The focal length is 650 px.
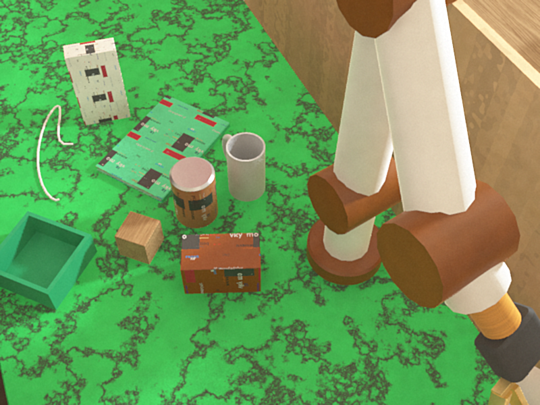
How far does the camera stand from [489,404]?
74.0 centimetres

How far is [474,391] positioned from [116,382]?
1.720ft

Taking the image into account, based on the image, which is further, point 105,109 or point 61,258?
point 105,109

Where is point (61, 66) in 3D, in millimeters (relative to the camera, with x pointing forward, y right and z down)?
(1376, -443, -289)

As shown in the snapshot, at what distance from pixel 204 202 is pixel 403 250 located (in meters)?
0.487

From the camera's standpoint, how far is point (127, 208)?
1.146 m

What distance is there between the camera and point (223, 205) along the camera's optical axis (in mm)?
1152

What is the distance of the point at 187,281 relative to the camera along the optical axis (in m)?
1.012

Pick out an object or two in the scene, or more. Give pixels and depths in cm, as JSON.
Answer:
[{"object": "box", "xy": [221, 263], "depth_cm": 99.2}, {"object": "can", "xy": [194, 192], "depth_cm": 103.7}, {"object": "mug", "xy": [245, 171], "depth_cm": 109.4}]

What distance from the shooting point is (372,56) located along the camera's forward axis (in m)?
0.712

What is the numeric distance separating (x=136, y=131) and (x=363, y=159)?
0.557 m

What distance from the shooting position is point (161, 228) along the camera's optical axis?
108.1 cm

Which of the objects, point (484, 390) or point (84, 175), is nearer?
point (484, 390)

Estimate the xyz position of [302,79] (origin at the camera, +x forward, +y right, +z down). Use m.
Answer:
(1.737, 0.088, -0.330)

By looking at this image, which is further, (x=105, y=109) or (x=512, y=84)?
(x=105, y=109)

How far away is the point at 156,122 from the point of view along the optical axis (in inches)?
49.67

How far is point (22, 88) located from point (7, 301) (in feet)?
1.648

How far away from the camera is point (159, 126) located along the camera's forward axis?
125.5cm
